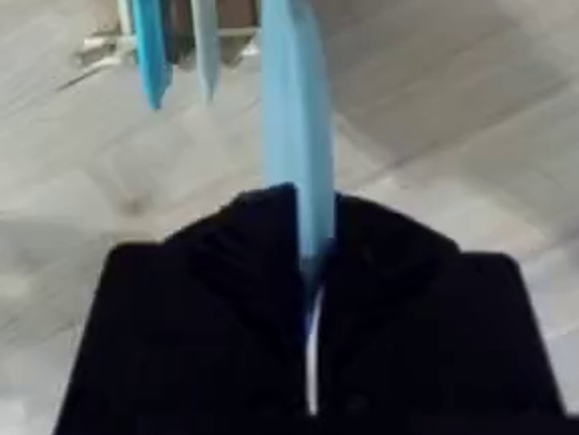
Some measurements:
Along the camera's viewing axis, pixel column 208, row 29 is 32cm out.
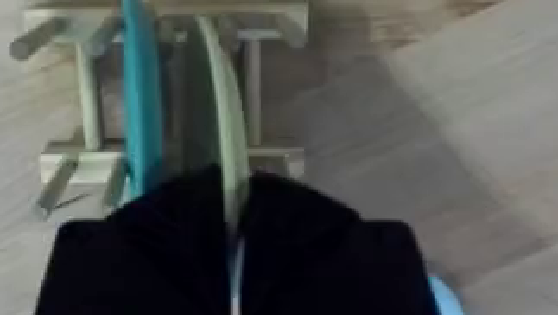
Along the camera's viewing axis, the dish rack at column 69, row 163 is 30cm out.
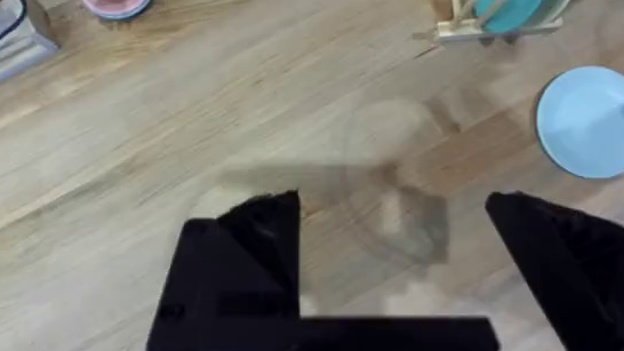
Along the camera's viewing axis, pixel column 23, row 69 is 42cm out.
